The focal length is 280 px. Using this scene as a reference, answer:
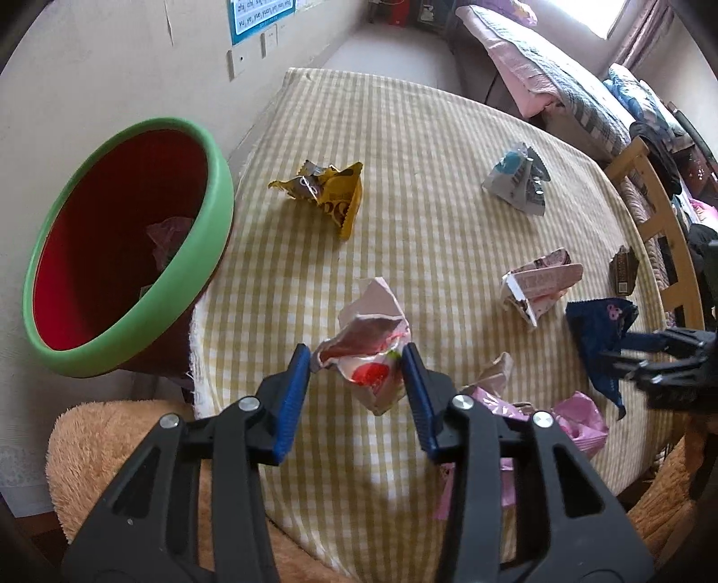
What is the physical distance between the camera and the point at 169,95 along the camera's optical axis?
0.334m

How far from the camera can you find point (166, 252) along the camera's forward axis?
303 mm

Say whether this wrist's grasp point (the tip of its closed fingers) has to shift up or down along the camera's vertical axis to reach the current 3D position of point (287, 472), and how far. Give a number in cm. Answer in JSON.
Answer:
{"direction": "down", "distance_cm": 8.0}

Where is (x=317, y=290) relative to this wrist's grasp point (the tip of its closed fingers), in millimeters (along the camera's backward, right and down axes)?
(-49, -25, -29)

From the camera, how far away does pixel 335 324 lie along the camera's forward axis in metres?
0.173

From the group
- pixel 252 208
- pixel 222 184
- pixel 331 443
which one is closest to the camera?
pixel 331 443

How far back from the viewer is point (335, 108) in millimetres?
257

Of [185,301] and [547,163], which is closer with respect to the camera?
[185,301]

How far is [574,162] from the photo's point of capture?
31.4 cm

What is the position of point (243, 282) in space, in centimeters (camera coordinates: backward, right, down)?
(-17.3, -7.6, 0.0)

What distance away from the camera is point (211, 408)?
12.0 centimetres

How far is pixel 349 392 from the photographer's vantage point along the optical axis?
157 millimetres

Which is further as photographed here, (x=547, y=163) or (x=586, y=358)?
(x=547, y=163)

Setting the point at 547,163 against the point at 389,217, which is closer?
the point at 389,217

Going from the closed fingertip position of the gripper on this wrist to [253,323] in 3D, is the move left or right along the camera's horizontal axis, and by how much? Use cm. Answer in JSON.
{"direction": "left", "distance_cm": 6.5}

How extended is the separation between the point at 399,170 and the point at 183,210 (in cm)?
27.5

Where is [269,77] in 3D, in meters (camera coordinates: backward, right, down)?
(-0.674, -0.283, -0.656)

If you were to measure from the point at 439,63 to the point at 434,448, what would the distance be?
194.1cm

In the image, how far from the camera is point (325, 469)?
5.40 inches

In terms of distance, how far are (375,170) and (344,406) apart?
0.617 ft

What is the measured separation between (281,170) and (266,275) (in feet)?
0.314

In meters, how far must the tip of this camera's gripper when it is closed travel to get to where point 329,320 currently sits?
0.047

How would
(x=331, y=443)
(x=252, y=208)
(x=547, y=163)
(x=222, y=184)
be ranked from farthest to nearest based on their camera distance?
(x=547, y=163) > (x=252, y=208) > (x=222, y=184) > (x=331, y=443)

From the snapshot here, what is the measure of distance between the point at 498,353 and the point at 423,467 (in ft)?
0.323

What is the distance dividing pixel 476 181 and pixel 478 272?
0.104 meters

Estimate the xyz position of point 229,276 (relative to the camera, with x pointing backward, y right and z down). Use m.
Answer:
(-0.173, -0.086, -0.004)

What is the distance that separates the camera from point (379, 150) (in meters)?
0.237
